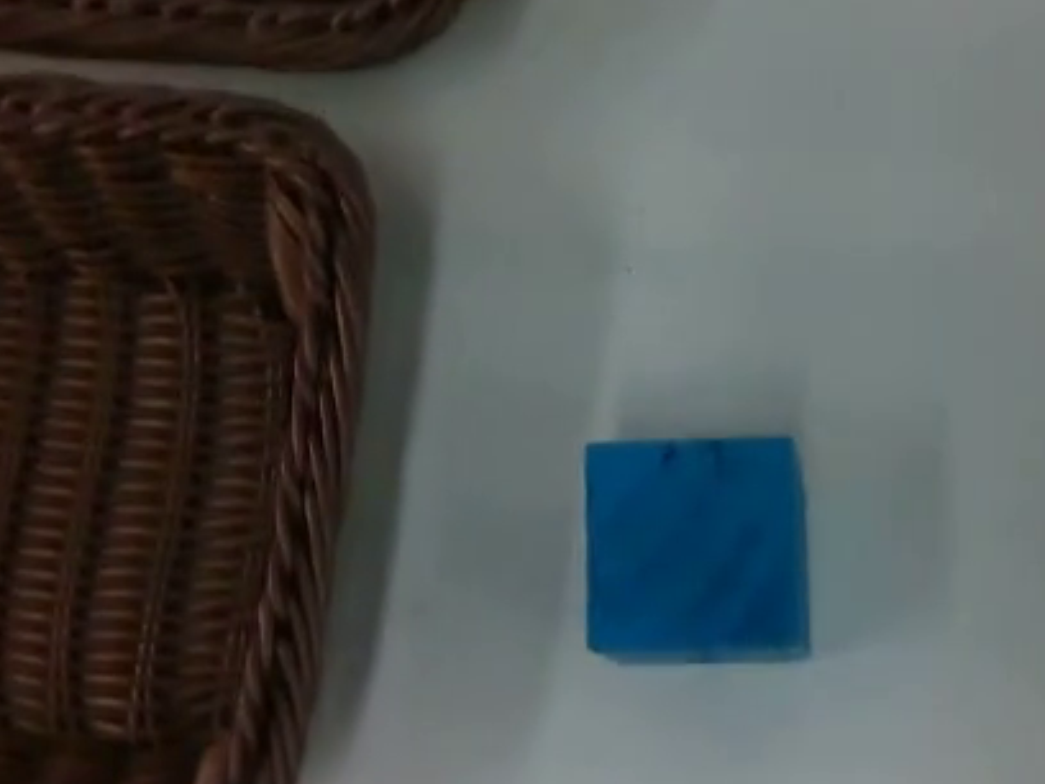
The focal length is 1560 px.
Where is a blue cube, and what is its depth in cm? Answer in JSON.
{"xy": [695, 523], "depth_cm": 36.0}
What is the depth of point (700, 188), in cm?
42.7
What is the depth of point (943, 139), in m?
0.420
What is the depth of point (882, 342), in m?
0.412
